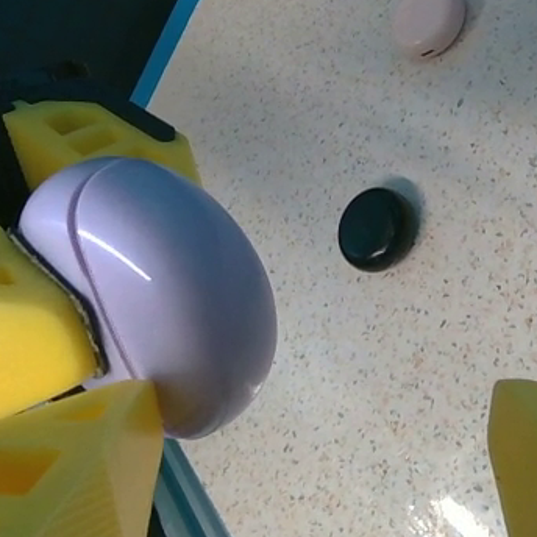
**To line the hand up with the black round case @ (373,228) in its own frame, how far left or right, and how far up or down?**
It's 3.0 cm to the right and 10.2 cm down.

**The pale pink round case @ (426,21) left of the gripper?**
Nope.

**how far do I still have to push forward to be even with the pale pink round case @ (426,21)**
30.2 cm.

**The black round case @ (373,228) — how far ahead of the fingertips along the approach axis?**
22.7 cm.

